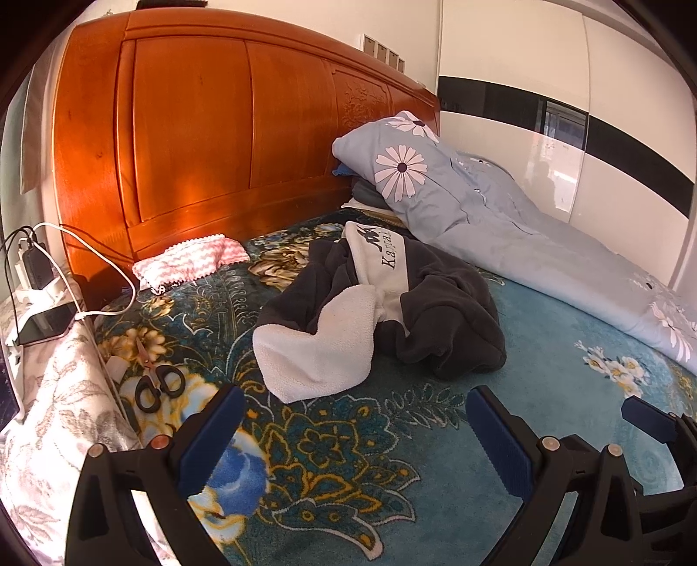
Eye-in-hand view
Input: Along the viewing direction, how far away is the floral blanket located at (348, 456) in cm? Leave out the unit.
Output: 21.3
Input: What's the range from the camera to point (419, 425) in cm? Leave out the unit.
Output: 24.7
Input: Identify the one closer to the camera: point (257, 496) or point (203, 334).
Output: point (257, 496)
Input: At what distance from the camera does point (342, 111) appear in cm? Leave out the unit.
Output: 64.1
